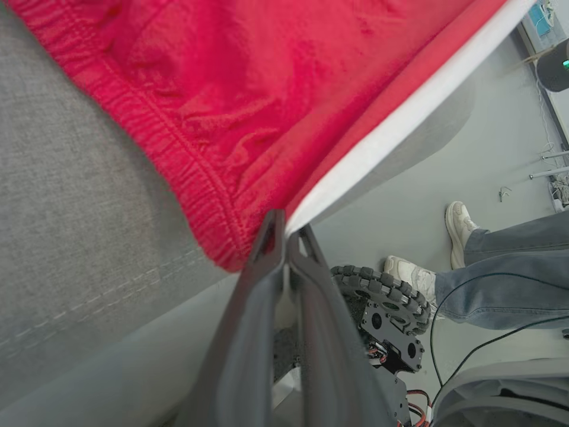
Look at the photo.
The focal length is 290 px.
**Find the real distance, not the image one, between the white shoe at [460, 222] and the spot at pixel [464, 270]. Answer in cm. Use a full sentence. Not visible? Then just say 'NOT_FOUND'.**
Going straight from the white shoe at [460, 222] to the spot at pixel [464, 270] covers 27.8 centimeters.

